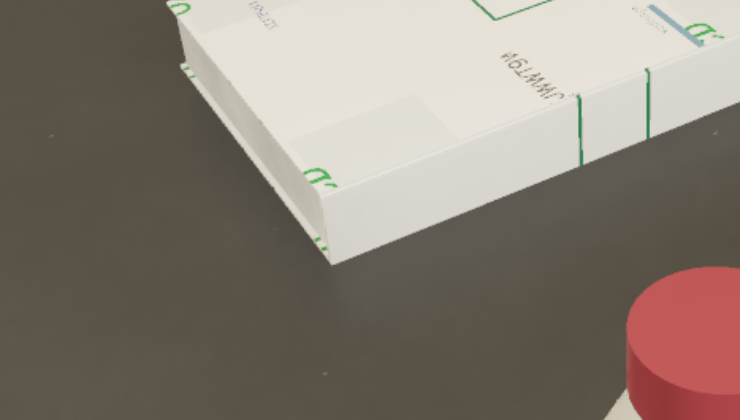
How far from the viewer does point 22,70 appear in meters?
0.57

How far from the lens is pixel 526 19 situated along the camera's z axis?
510mm

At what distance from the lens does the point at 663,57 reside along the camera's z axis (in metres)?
0.49

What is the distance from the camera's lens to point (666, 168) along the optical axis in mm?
485

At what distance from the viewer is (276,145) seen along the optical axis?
483 mm

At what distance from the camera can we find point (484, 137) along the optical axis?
1.530 feet
